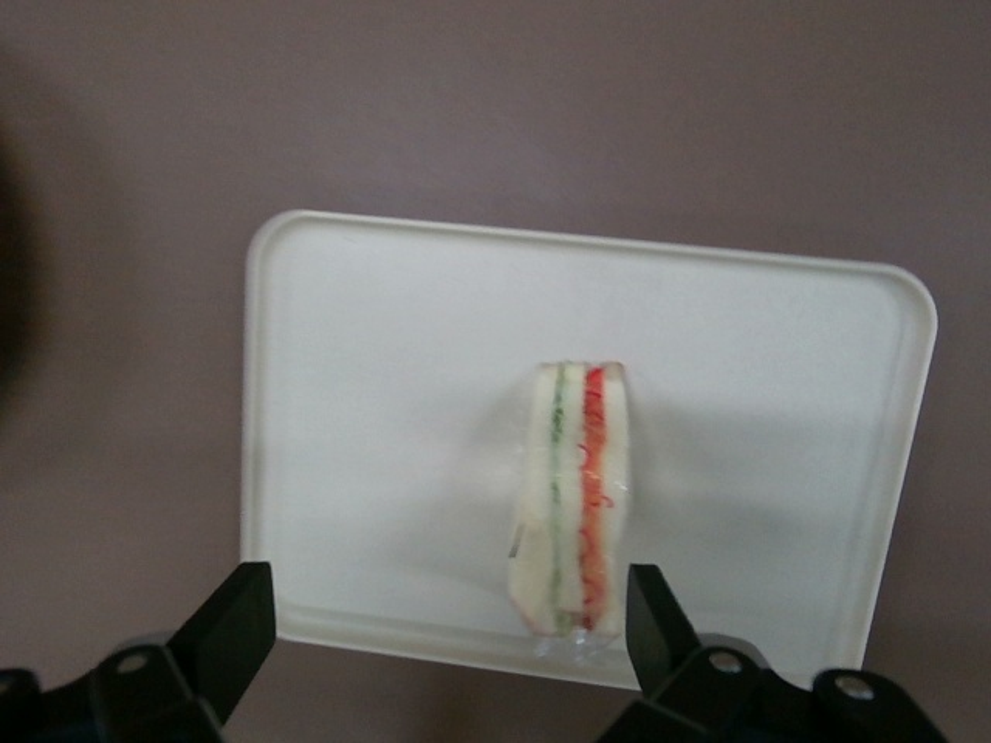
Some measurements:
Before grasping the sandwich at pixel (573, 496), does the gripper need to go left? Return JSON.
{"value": false}

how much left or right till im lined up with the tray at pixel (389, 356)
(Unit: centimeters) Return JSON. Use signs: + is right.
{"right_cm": -5.2}

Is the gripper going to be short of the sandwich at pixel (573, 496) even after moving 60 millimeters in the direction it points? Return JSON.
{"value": true}

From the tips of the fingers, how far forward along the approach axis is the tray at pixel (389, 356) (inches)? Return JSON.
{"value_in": 7.9}

